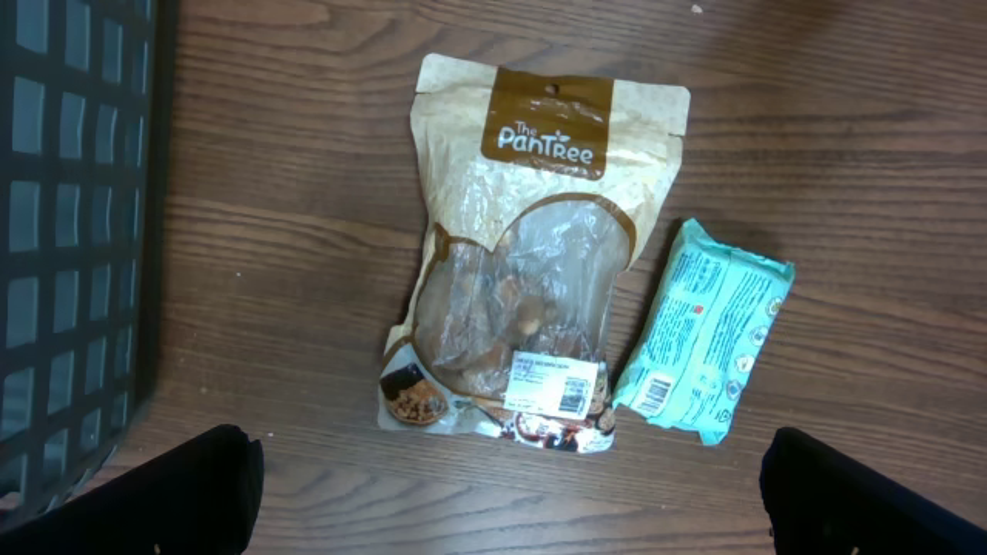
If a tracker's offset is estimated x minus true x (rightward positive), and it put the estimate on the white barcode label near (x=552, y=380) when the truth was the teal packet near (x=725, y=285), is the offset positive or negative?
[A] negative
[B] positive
A
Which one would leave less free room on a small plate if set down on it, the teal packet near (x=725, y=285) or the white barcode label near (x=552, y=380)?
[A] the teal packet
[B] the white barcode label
A
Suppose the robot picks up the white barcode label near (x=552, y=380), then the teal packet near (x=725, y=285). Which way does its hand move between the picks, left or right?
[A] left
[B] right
B
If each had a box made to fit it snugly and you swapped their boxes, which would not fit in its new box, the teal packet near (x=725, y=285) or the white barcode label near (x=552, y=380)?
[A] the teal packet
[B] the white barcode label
A
